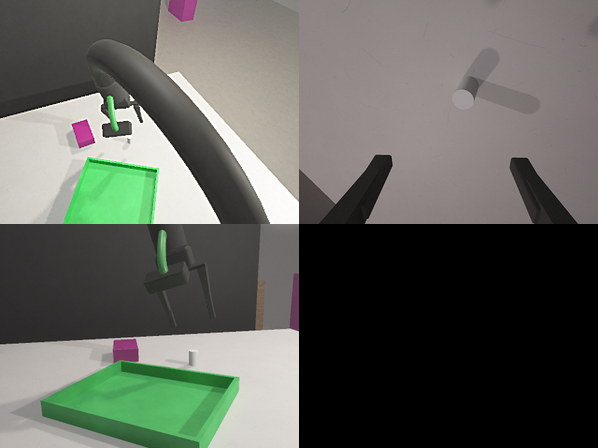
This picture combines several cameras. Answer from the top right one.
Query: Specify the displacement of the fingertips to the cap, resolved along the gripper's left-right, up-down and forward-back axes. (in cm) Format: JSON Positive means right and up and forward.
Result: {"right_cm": 1.0, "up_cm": 2.8, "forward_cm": 4.7}
